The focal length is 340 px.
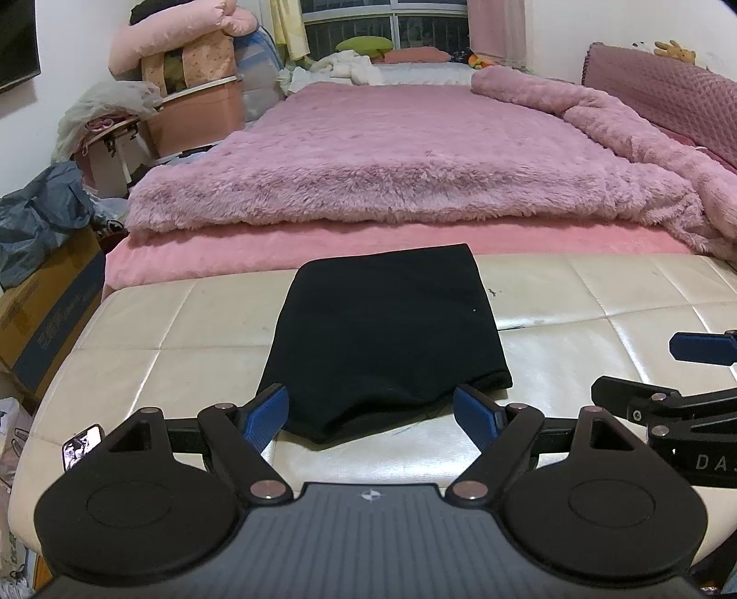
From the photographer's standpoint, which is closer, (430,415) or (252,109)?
(430,415)

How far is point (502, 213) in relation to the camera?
51.8cm

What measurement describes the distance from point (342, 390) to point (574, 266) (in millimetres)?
396

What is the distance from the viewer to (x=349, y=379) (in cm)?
30.5

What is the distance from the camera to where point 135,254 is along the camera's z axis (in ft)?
1.809

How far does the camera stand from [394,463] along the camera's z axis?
272mm

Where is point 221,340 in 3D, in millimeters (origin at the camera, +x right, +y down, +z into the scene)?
(-189, 39, 403)

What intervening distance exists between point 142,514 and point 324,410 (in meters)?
0.243

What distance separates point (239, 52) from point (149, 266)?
187.9 centimetres

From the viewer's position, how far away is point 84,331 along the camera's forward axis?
17.38 inches

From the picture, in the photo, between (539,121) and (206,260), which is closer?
(206,260)

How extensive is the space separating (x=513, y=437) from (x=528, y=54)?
263.1 centimetres

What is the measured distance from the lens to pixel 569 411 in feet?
0.948

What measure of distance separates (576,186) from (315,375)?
21.15 inches

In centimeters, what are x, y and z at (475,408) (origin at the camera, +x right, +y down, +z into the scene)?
(3.8, 3.6, 11.7)

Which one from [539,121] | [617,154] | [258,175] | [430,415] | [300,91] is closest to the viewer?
[430,415]

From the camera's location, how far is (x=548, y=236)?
0.510 m

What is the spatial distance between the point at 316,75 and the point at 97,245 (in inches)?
64.60

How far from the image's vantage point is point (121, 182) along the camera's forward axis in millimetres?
1255

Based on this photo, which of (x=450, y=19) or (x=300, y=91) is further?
(x=450, y=19)

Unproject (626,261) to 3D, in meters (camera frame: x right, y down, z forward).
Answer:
(0.423, -0.079, 0.452)

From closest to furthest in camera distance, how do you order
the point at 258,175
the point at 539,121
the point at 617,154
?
1. the point at 258,175
2. the point at 617,154
3. the point at 539,121

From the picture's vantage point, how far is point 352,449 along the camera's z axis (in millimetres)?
285
